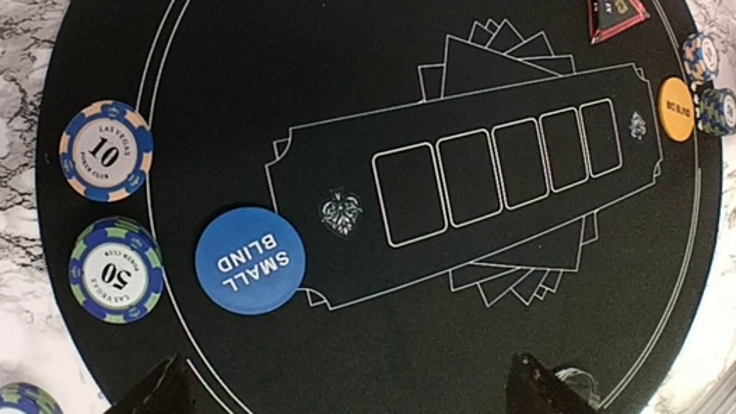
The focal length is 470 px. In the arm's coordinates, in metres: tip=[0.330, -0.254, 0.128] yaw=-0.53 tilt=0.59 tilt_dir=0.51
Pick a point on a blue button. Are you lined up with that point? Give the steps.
Blue button: pixel (248, 256)
Spot straight below the gripper: (266, 280)
Error right in the picture ≈ -0.008 m
Error up in the picture ≈ 0.012 m
Picture right, in the arm's axes = (cos(yaw), sin(yaw)) = (cos(-0.53), sin(-0.53)) = (0.863, -0.506)
Picture up, in the arm's axes = (-sin(yaw), cos(yaw)) = (0.506, 0.863)
Move = error right × picture right + error up × picture up = -0.008 × (0.863, -0.506) + 0.012 × (0.506, 0.863) = (-0.001, 0.014) m
New position = tip + move = (0.330, -0.254) + (-0.001, 0.014) = (0.329, -0.240) m
Distance to move = √((-0.001)² + 0.014²) = 0.014 m
Lined up (within 0.02 m)? 0.014 < 0.02, so yes
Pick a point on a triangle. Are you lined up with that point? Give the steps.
Triangle: pixel (616, 9)
Spot straight below the gripper: (266, 280)
Error right in the picture ≈ 0.236 m
Error up in the picture ≈ 0.153 m
Picture right, in the arm's axes = (cos(yaw), sin(yaw)) = (cos(-0.53), sin(-0.53)) = (0.863, -0.506)
Picture up, in the arm's axes = (-sin(yaw), cos(yaw)) = (0.506, 0.863)
Move = error right × picture right + error up × picture up = 0.236 × (0.863, -0.506) + 0.153 × (0.506, 0.863) = (0.281, 0.013) m
New position = tip + move = (0.330, -0.254) + (0.281, 0.013) = (0.611, -0.241) m
Distance to move = √(0.281² + 0.013²) = 0.281 m
Lined up (within 0.02 m)? 0.281 ≥ 0.02, so no
